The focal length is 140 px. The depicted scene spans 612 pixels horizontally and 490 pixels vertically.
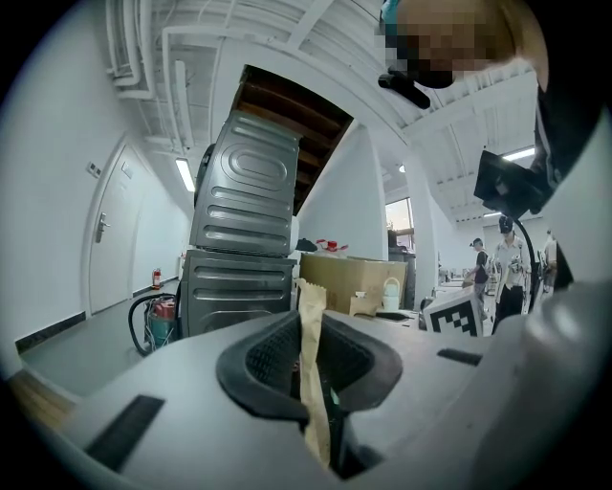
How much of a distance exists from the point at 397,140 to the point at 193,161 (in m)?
3.161

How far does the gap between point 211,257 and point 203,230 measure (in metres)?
0.124

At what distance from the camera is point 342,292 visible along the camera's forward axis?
0.705 m

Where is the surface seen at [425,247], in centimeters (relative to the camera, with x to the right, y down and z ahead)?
(144.2, 4.8, 146.6)

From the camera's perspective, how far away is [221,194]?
0.584m

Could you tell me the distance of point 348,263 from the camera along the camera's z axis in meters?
0.707

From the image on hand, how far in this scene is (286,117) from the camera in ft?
4.211

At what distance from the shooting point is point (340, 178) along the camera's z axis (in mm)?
1678

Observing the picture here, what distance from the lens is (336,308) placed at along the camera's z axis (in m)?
0.720

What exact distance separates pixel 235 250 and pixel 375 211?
46.23 inches

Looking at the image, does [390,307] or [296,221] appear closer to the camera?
[390,307]

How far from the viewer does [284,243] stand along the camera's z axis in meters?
0.731

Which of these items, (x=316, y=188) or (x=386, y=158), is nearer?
(x=316, y=188)

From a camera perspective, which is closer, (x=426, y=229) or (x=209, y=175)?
(x=209, y=175)

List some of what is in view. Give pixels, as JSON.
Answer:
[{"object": "upright paper-wrapped toothbrush", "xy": [313, 322]}]

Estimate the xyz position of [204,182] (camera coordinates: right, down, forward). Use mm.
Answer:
(-461, -277, 546)

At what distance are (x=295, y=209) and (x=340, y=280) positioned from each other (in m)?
1.766

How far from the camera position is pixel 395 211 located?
4740 mm
